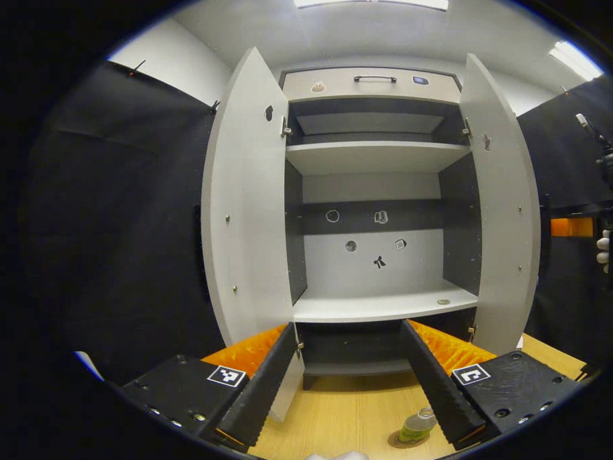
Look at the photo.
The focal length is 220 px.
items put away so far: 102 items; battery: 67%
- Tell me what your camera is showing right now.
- My gripper's black and orange jaws are in front of a white and dark grey cabinet with its doors open, a few stickers on it, and a small bottle on the wooden surface below.
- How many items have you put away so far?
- 102 items
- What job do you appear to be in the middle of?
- I seem to be working at an open cabinet, perhaps to put the bottle lying in front of it inside.
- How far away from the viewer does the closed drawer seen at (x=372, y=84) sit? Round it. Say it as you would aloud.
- Sixteen inches
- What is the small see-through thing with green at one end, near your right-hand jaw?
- It looks like a small clear bottle with something green in it.
